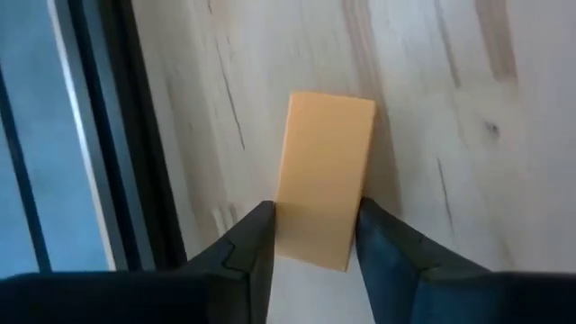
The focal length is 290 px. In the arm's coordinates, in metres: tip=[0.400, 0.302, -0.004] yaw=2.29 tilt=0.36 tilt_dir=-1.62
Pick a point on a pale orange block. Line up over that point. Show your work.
Pale orange block: pixel (326, 171)
Spot straight below the gripper: (316, 215)
Gap right in the picture ≈ 0.006 m
Gap up in the picture ≈ 0.019 m
Picture right, in the arm's axes = (cos(yaw), sin(yaw)) = (cos(2.29), sin(2.29)) = (-0.659, 0.752)
Picture up, in the arm's axes = (-sin(yaw), cos(yaw)) = (-0.752, -0.659)
Move = gap right · picture right + gap up · picture up = 0.006 · (-0.659, 0.752) + 0.019 · (-0.752, -0.659) = (-0.018, -0.008) m
New position = tip + move = (0.400, 0.302) + (-0.018, -0.008) = (0.382, 0.294) m
Distance to move = √((-0.018)² + (-0.008)²) = 0.01970 m
Already lined up (within 0.02 m)? 0.01970 < 0.02, so yes
